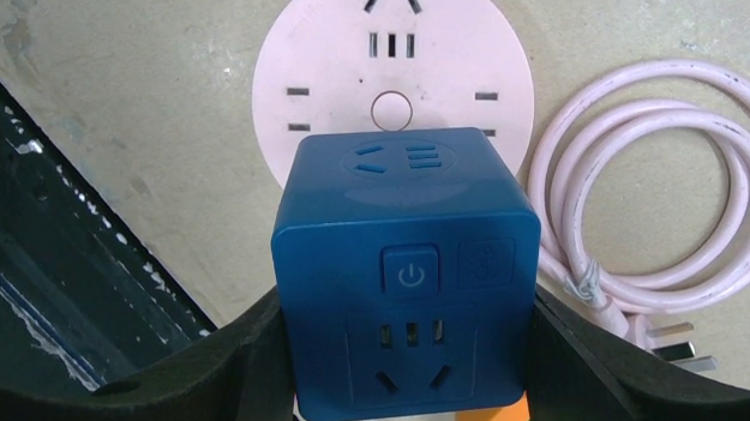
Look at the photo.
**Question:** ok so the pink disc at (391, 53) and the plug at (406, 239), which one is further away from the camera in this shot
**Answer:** pink disc

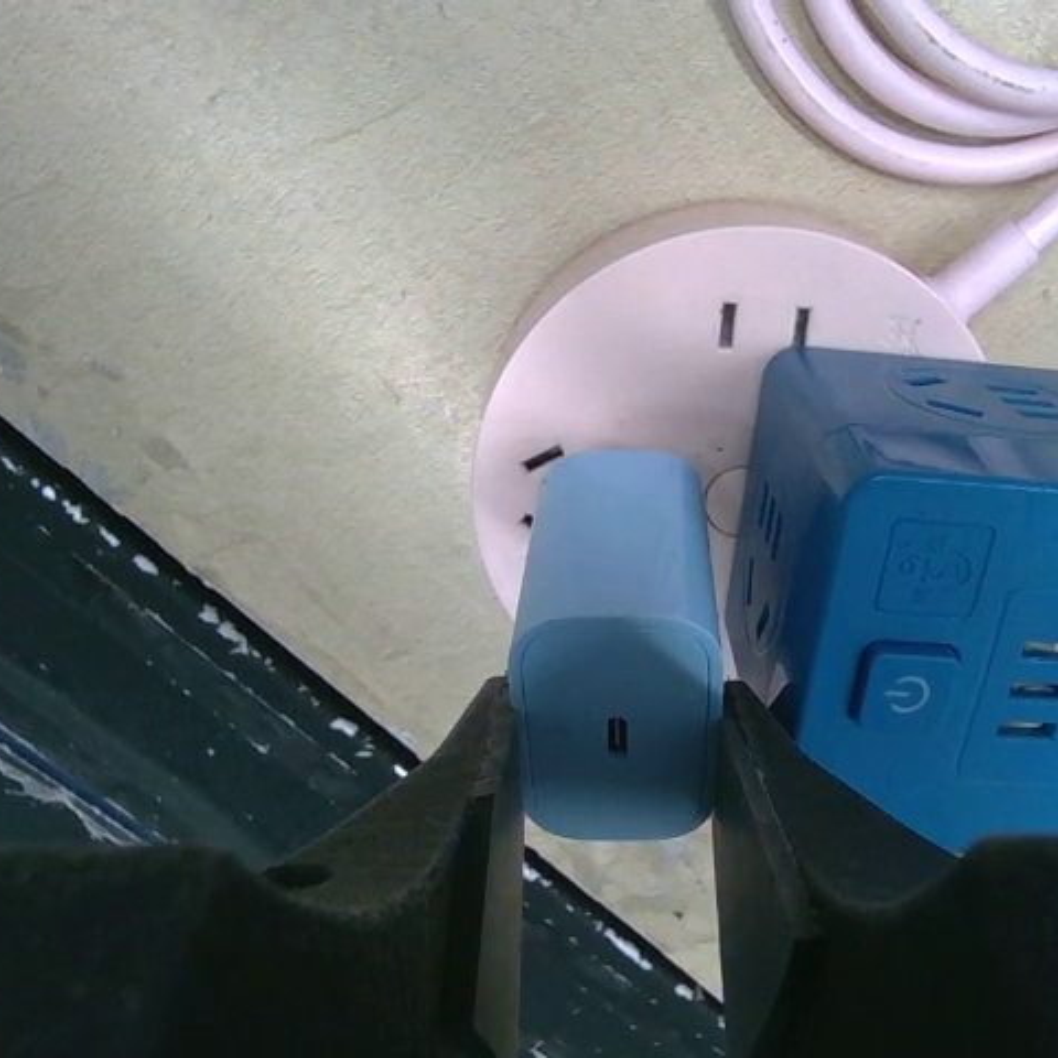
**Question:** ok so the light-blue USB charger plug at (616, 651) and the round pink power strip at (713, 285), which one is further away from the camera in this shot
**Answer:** round pink power strip

